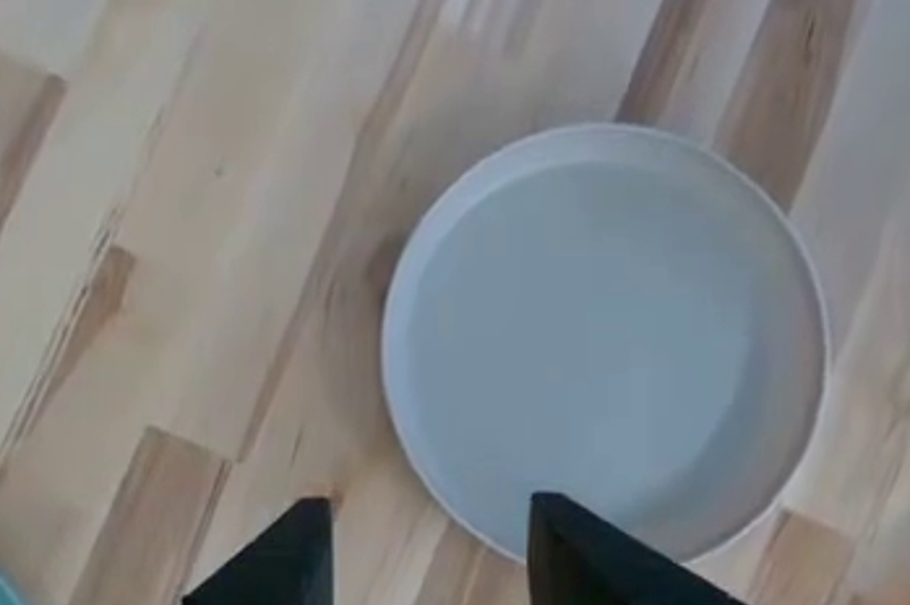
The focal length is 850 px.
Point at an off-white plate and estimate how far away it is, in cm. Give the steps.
Location: (603, 348)
Opposite edges: (384, 338), (824, 345)
Apparent span = sqrt((824 - 384)^2 + (345 - 338)^2) = 440 px
True span: about 19.4 cm
Depth = focal length * true span / apparent span = 850 * 19.4 / 440 = 37.5 cm
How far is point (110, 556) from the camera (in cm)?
35.2
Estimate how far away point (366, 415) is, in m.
0.360
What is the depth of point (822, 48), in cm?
37.6
